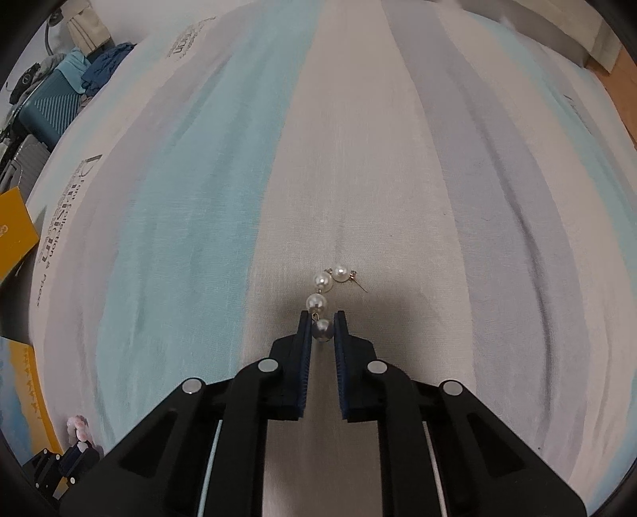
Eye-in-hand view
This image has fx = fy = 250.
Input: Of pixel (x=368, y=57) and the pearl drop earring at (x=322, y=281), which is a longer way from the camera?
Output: Pixel (x=368, y=57)
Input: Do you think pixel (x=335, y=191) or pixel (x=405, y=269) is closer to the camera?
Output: Pixel (x=405, y=269)
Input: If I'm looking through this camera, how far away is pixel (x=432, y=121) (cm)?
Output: 20.7 centimeters
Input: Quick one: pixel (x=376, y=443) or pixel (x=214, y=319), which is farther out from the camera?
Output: Pixel (x=214, y=319)
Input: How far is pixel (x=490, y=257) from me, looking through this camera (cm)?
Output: 15.0 centimeters
